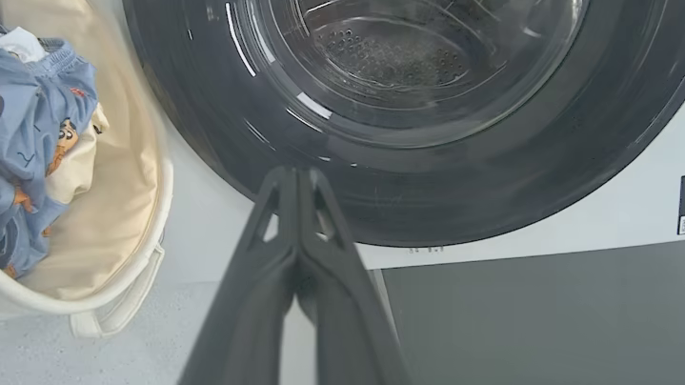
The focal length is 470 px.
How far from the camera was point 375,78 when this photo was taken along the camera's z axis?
0.48 metres

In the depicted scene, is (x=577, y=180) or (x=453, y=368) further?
(x=453, y=368)

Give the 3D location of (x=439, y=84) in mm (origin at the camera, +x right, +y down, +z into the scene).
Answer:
(100, -109, 468)

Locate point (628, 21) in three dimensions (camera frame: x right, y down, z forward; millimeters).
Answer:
(232, -138, 373)

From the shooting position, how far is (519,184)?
46.0cm

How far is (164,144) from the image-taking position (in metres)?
0.51

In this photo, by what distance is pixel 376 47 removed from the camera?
466 millimetres

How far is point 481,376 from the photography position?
224.8 cm

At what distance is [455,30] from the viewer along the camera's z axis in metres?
0.44

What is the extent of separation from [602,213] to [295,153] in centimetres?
33.1

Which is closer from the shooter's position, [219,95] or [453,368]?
[219,95]

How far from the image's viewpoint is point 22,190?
1.090 ft

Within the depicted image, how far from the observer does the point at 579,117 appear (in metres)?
0.42

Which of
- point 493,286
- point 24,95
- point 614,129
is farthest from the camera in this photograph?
point 493,286

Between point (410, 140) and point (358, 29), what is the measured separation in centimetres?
12.8

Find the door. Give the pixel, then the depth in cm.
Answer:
(426, 8), 43.8 cm

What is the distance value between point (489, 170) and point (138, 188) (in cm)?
37.6

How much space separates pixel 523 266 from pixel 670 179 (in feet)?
4.79
